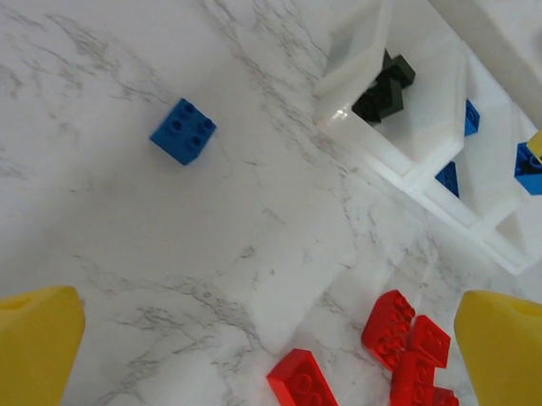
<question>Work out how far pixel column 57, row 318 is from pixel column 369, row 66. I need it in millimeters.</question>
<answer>281 millimeters</answer>
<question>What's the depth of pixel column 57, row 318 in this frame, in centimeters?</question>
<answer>8.4 centimeters</answer>
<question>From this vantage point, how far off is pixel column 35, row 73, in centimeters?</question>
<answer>21.3 centimeters</answer>
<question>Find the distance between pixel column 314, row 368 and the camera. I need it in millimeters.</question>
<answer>266 millimeters</answer>
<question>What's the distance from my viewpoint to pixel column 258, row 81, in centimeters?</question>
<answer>31.7 centimeters</answer>
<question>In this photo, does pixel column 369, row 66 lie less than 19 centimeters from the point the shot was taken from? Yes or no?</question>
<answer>no</answer>
